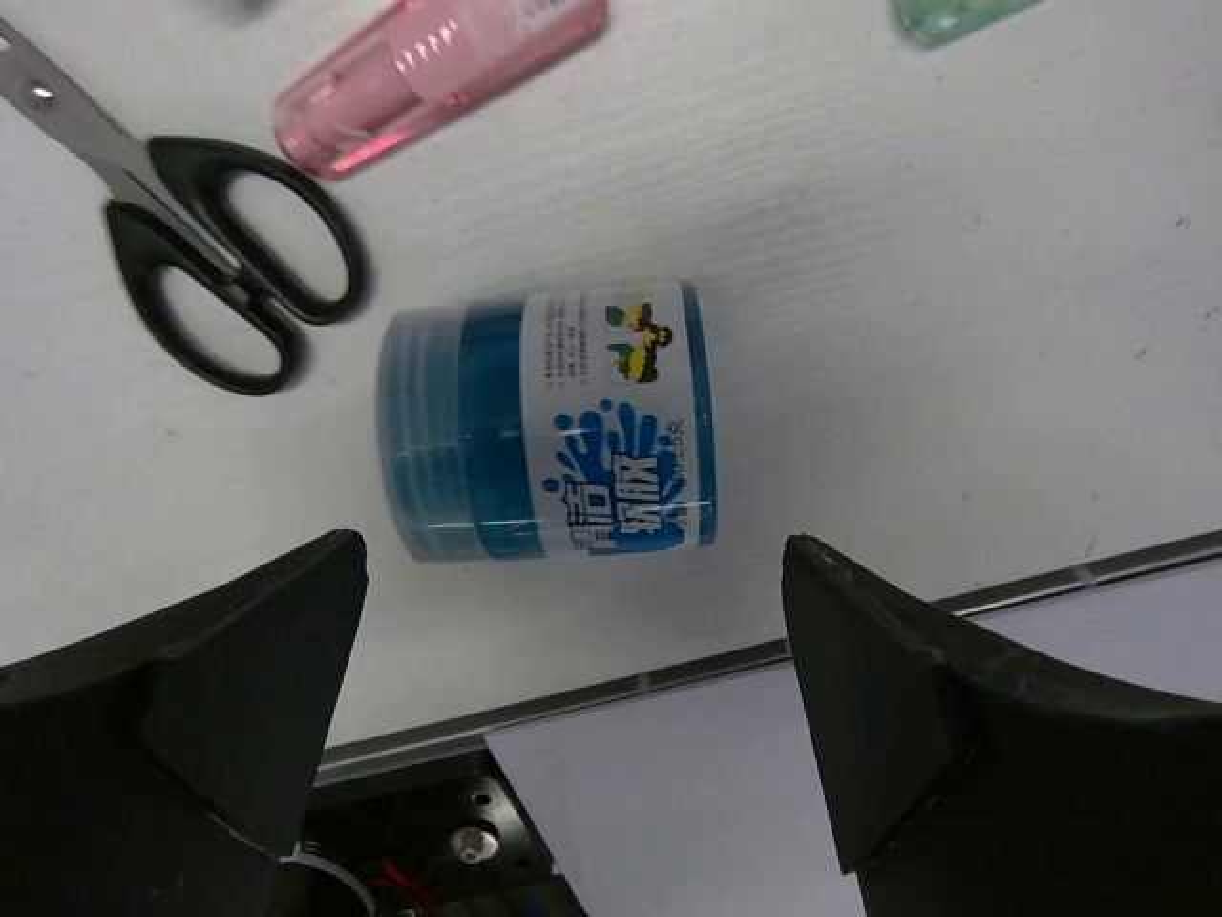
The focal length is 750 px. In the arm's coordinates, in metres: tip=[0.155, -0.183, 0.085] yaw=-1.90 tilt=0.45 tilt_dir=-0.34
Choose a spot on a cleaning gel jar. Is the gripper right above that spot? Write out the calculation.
Cleaning gel jar: at (545, 421)
Going straight down, the gripper lands at: (571, 521)
Error right in the picture ≈ -0.005 m
Error up in the picture ≈ 0.023 m
Picture right, in the arm's axes = (cos(yaw), sin(yaw)) = (cos(-1.90), sin(-1.90)) = (-0.323, -0.946)
Picture up, in the arm's axes = (-sin(yaw), cos(yaw)) = (0.946, -0.323)
Move = error right * picture right + error up * picture up = -0.005 * (-0.323, -0.946) + 0.023 * (0.946, -0.323) = (0.023, -0.003) m
Target = tip + move = (0.155, -0.183) + (0.023, -0.003) = (0.178, -0.186) m
Distance to move = sqrt(0.023^2 + (-0.003)^2) = 0.023 m
Lined up (within 0.02 m)? 0.023 >= 0.02, so no
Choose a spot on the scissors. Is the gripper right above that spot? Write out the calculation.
Scissors: at (172, 218)
Going straight down, the gripper lands at: (571, 521)
Error right in the picture ≈ -0.104 m
Error up in the picture ≈ 0.056 m
Picture right, in the arm's axes = (cos(yaw), sin(yaw)) = (cos(-1.90), sin(-1.90)) = (-0.323, -0.946)
Picture up, in the arm's axes = (-sin(yaw), cos(yaw)) = (0.946, -0.323)
Move = error right * picture right + error up * picture up = -0.104 * (-0.323, -0.946) + 0.056 * (0.946, -0.323) = (0.087, 0.080) m
Target = tip + move = (0.155, -0.183) + (0.087, 0.080) = (0.242, -0.103) m
Distance to move = sqrt(0.087^2 + 0.080^2) = 0.118 m
Lined up (within 0.02 m)? 0.118 >= 0.02, so no
